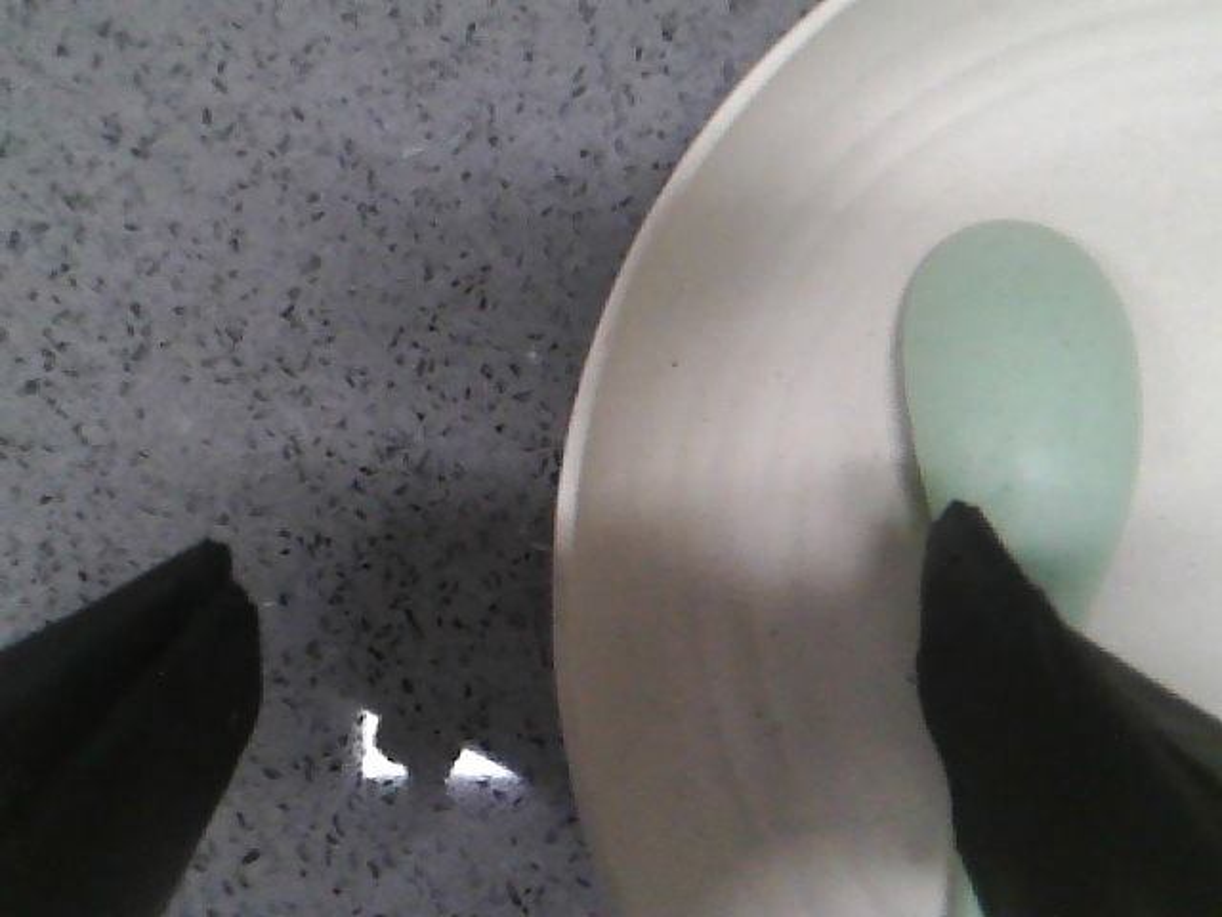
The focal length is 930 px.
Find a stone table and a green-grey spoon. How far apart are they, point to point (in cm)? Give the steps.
Stone table: at (287, 287), depth ≈ 17.1 cm
Green-grey spoon: at (1022, 411), depth ≈ 14.5 cm
Gap in the image plane ≈ 12.4 cm
Depth gap = 17.1 − 14.5 = 2.6 cm
Total distance = √(gap in the image plane² + depth gap²) = √(12.4² + 2.6²) = 12.7 cm
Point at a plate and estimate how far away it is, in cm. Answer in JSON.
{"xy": [764, 575], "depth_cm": 15.2}
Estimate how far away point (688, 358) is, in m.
0.146
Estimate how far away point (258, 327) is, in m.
0.170
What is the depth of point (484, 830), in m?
0.157
